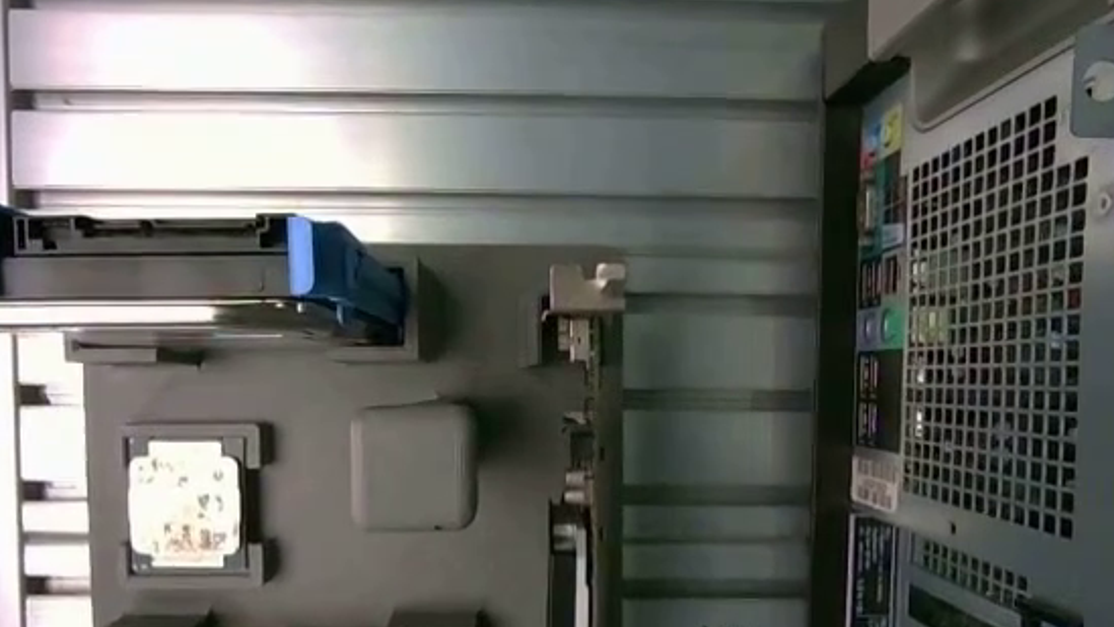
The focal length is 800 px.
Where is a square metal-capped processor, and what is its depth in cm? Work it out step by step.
Position in the image: (191, 473)
Endpoints: (193, 425), (193, 587)
Size in pixels = 587 − 425 = 162 px
True size ≈ 6.4 cm
Distance = focal length × true size / size in pixels = 800 × 6.4 / 162 = 31.6 cm
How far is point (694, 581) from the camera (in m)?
0.335
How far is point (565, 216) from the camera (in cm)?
32.7
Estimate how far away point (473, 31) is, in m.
0.322
